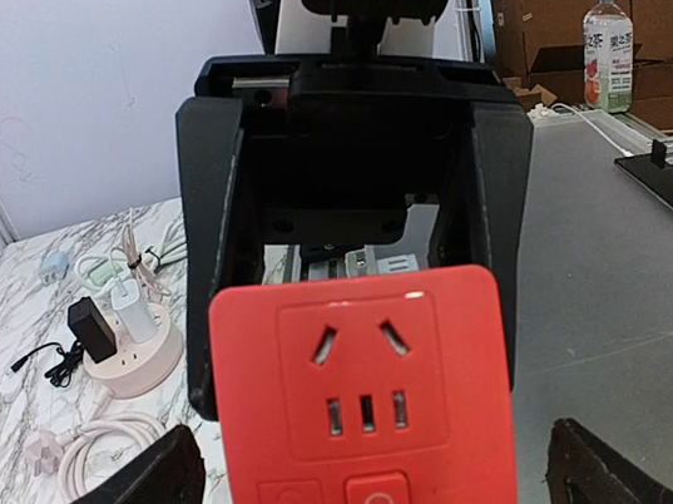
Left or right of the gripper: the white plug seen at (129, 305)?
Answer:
The white plug seen at (129, 305)? left.
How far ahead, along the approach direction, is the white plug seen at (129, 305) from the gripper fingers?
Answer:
I'd say 20 centimetres.
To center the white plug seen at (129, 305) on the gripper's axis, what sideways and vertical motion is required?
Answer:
The gripper should go 21 centimetres left and 10 centimetres down.
